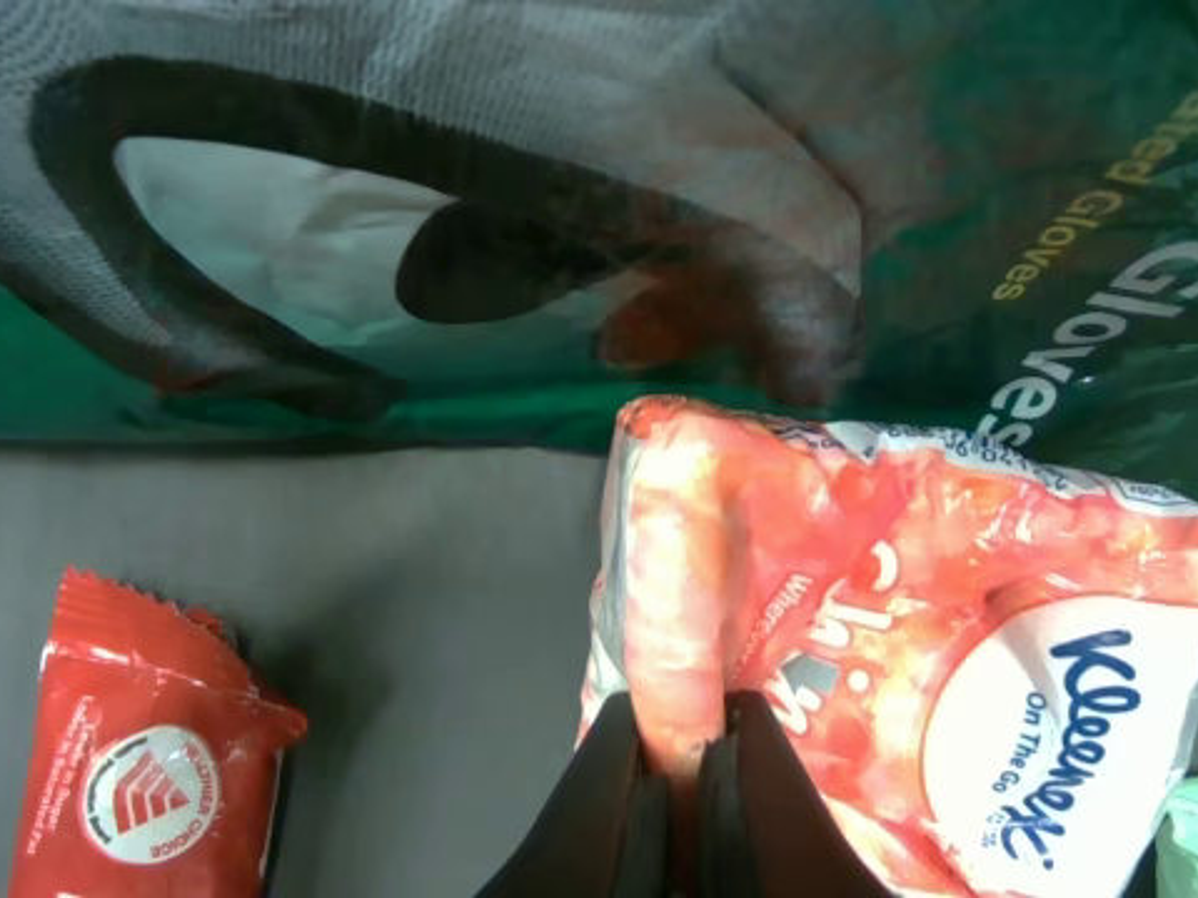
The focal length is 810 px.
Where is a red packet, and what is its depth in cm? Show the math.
Location: (163, 737)
Endpoints: (37, 732), (279, 766)
Span in pixels = sqrt((279 - 37)^2 + (766 - 732)^2) = 244 px
Physical span: about 2.7 cm
Depth = focal length * physical span / span in pixels = 810 * 2.7 / 244 = 9.0 cm
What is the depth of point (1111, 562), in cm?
7.8
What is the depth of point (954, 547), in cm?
7.7
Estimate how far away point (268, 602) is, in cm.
10.4
